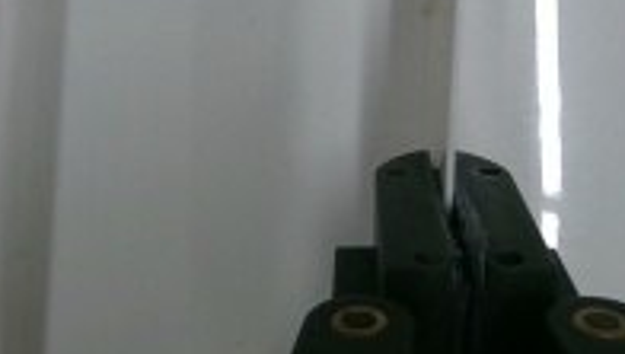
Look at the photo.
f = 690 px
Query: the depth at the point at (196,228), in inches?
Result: About 7.0 in.
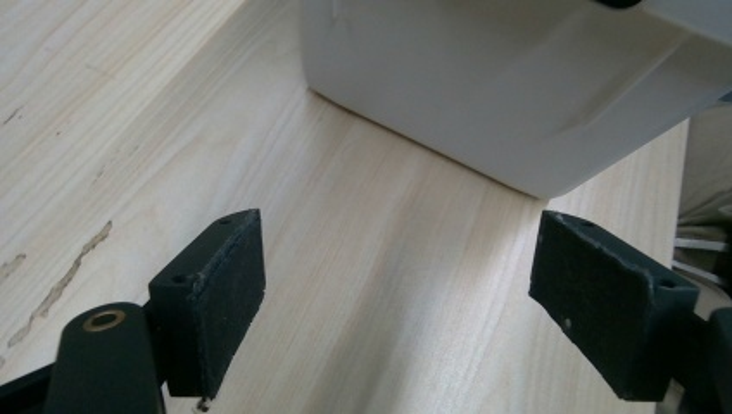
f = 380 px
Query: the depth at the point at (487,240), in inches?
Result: About 7.6 in.
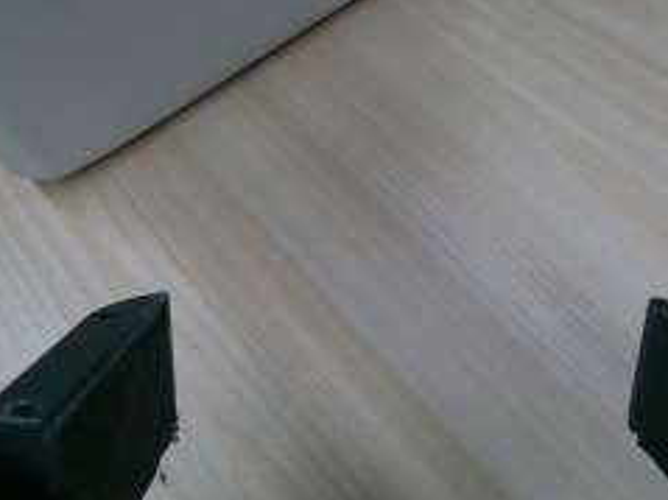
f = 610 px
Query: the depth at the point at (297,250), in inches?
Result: About 6.2 in.
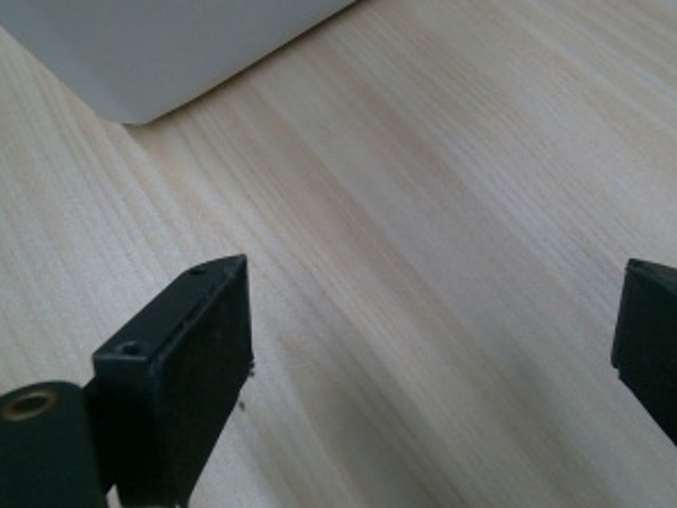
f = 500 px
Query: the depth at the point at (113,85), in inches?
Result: About 5.4 in.
